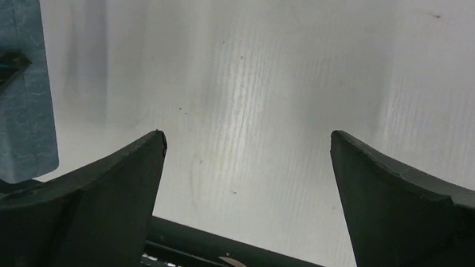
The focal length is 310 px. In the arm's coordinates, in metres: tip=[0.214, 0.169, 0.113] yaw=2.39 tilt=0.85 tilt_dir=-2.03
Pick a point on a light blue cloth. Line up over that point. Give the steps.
Light blue cloth: pixel (26, 150)
Going straight down, the gripper lands at: (288, 112)
Gap right in the picture ≈ -0.170 m
Gap up in the picture ≈ -0.023 m
Picture right, in the arm's axes = (cos(yaw), sin(yaw)) = (cos(2.39), sin(2.39)) = (-0.731, 0.683)
Picture up, in the arm's axes = (-sin(yaw), cos(yaw)) = (-0.683, -0.731)
Move = gap right * picture right + gap up * picture up = -0.170 * (-0.731, 0.683) + (-0.023) * (-0.683, -0.731) = (0.140, -0.099) m
Target = tip + move = (0.214, 0.169) + (0.140, -0.099) = (0.354, 0.070) m
Length of the move = sqrt(0.140^2 + (-0.099)^2) = 0.171 m
Lined up before the move (within 0.02 m)? 0.171 >= 0.02, so no
